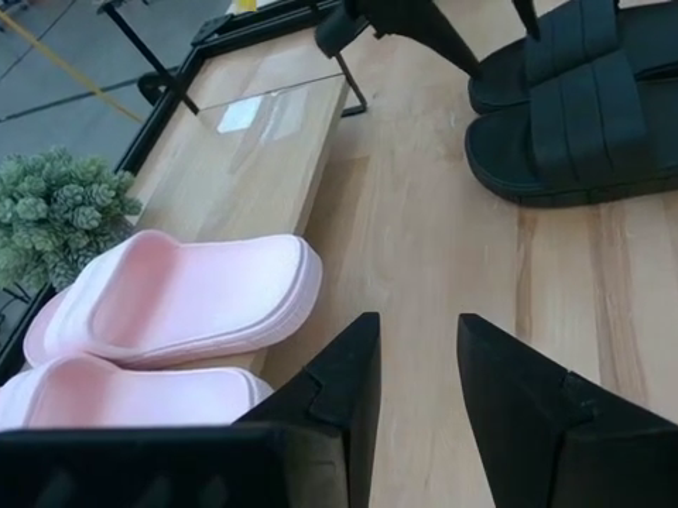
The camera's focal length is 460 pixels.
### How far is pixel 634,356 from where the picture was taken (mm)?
242 mm, roughly.

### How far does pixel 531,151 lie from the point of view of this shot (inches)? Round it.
Around 13 in.

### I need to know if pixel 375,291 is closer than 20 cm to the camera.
No.

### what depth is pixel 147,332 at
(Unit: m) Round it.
About 0.33 m.

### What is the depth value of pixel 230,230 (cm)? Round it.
About 40 cm from the camera.

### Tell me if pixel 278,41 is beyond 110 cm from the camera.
No.

